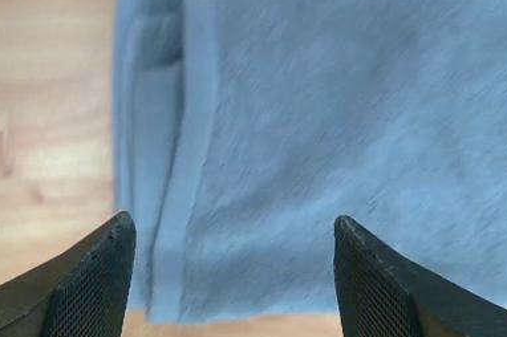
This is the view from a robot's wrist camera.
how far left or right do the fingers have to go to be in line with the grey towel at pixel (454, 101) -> 0.110 m right
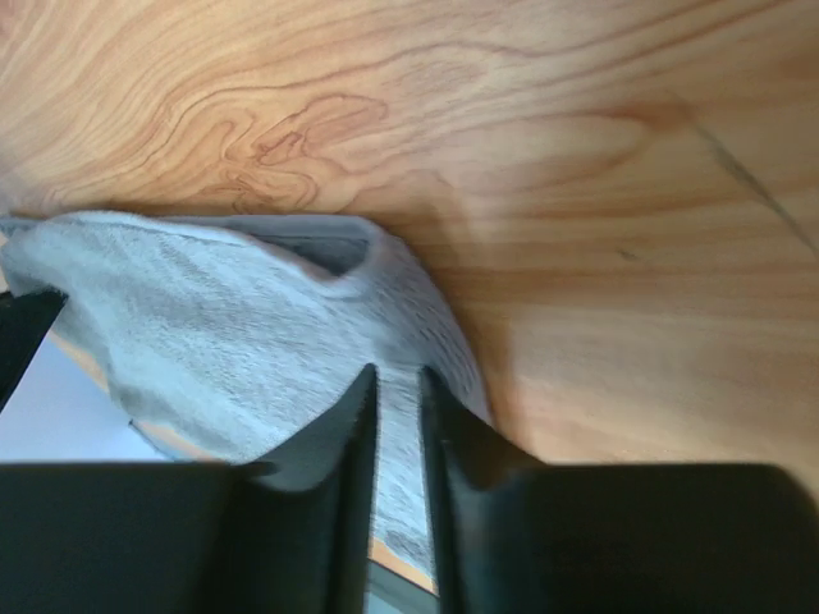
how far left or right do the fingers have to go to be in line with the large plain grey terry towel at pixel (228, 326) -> 0.073 m left
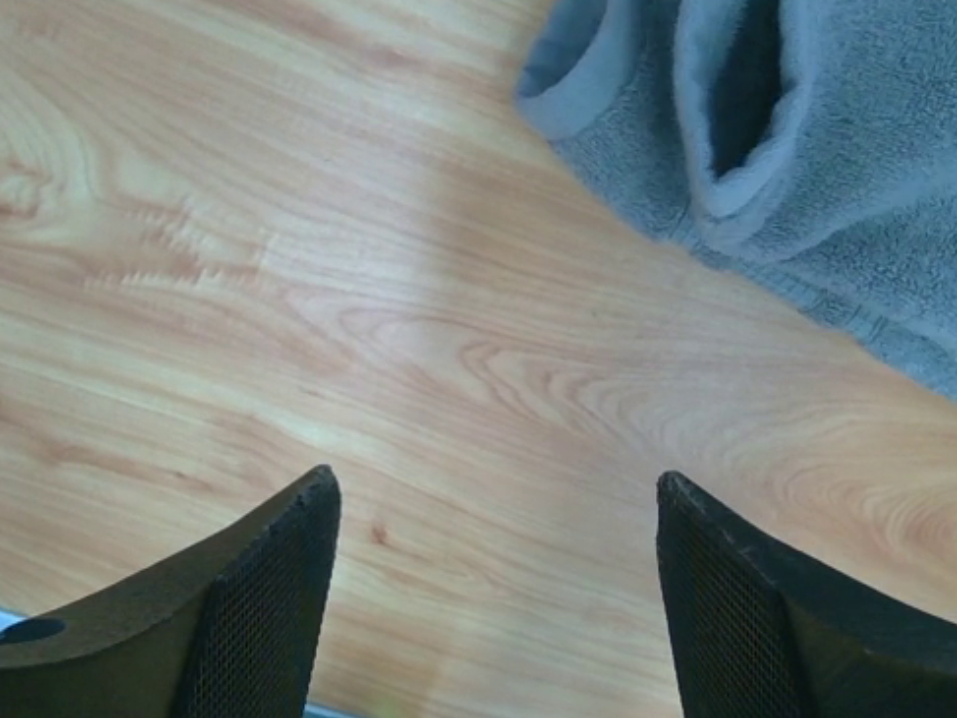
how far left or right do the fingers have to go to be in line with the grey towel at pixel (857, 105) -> 0.105 m right
